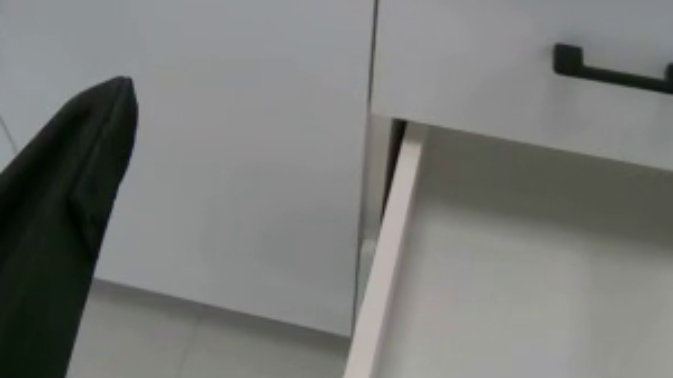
By my estimate, the surface at column 365, row 191 is 72.1cm from the camera.
The surface at column 128, row 215 sits 86.7cm from the camera.
Along the viewing axis, the surface at column 636, row 298 lies beyond the surface at column 604, row 88 by 17.8cm.
Of the surface at column 135, row 332 and the surface at column 269, row 244, the camera is closer to the surface at column 269, row 244.
Measured from the camera, the surface at column 615, row 21 is 49.9cm away.
